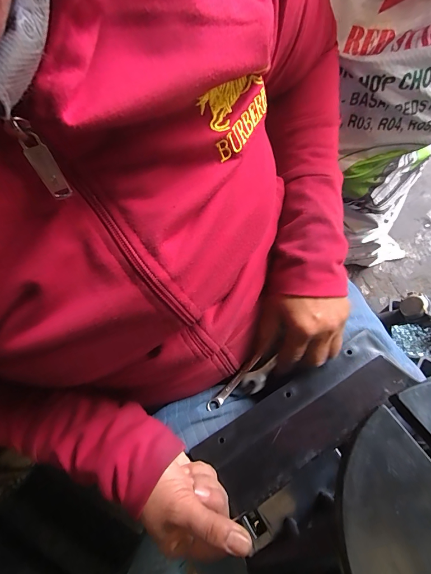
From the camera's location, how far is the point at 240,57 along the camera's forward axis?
0.156m

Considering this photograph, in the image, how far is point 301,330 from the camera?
0.303 m

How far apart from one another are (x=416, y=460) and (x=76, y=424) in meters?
0.261

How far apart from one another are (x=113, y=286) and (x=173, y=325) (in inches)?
1.84

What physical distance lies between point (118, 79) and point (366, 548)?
211 millimetres

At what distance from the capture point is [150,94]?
140 mm

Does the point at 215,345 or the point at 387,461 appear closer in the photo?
the point at 387,461

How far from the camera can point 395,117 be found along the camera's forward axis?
441 mm

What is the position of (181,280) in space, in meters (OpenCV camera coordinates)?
(-0.021, -0.004, 0.192)

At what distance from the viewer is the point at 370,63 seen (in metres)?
0.370

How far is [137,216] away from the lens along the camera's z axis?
0.593 feet

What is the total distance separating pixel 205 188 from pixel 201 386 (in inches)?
9.26

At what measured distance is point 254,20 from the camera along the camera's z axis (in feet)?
0.510

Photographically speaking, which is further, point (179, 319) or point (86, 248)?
point (179, 319)

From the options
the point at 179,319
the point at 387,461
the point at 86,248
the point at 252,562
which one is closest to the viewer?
the point at 387,461

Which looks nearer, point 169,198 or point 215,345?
point 169,198

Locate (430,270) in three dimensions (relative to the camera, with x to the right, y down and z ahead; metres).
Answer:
(0.610, -0.046, 0.896)

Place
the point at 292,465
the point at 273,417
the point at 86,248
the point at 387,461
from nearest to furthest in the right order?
the point at 387,461 → the point at 86,248 → the point at 292,465 → the point at 273,417

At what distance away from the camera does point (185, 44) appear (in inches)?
5.65

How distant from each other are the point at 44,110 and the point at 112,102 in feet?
0.092

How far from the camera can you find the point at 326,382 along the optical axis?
0.349 metres

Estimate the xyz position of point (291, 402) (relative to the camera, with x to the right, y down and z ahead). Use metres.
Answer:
(0.082, 0.125, 0.343)

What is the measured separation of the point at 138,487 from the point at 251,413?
0.135 m
